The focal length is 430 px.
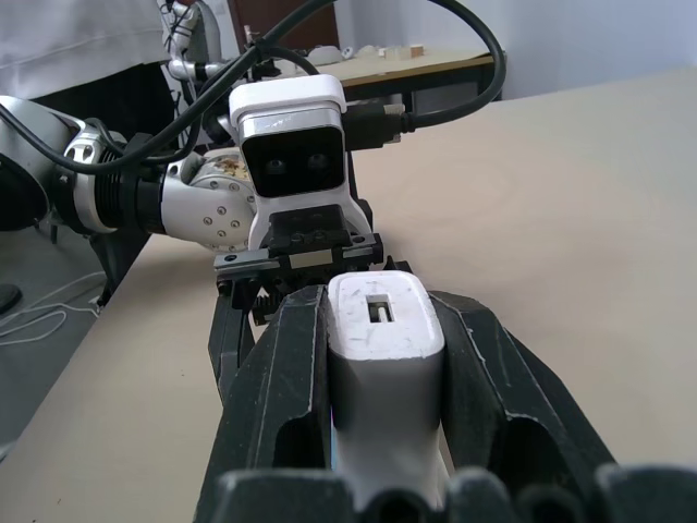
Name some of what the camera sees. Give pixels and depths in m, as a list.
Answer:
- white charger [380, 327]: 0.083 m

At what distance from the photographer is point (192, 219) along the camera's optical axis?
286 mm

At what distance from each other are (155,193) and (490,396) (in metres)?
0.270

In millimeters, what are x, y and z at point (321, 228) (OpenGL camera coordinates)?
(-9, 14, -189)

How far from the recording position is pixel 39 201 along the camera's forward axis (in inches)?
10.70

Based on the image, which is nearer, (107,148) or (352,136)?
(352,136)

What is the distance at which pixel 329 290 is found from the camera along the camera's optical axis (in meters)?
0.096

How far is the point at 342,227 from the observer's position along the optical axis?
0.189 meters

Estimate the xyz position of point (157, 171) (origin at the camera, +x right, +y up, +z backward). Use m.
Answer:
(-0.122, 0.058, -0.282)

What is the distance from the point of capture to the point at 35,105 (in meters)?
0.285

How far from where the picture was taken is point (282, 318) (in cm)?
7.6

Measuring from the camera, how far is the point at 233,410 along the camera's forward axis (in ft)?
0.197

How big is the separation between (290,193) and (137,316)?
15.6 cm

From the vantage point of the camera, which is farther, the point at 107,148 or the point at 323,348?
the point at 107,148

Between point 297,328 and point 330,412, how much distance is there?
0.056 feet

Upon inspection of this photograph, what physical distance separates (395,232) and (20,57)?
840mm

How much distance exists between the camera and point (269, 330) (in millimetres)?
74
